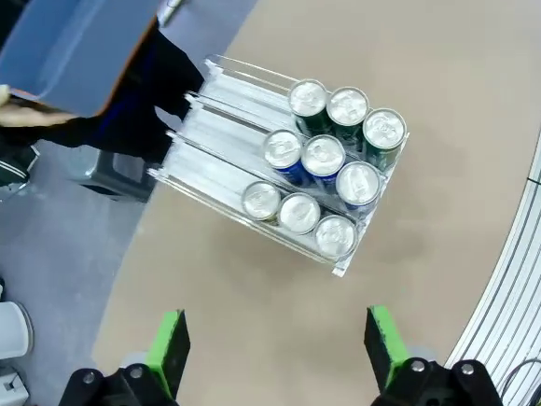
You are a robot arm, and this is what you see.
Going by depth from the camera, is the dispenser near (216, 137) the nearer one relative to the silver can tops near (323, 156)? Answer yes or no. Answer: no
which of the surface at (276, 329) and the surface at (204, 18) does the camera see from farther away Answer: the surface at (204, 18)
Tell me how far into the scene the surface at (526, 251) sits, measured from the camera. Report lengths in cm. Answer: 54 cm
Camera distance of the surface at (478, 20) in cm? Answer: 49 cm
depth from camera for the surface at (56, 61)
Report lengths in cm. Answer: 41 cm
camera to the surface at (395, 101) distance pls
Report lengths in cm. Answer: 52 cm
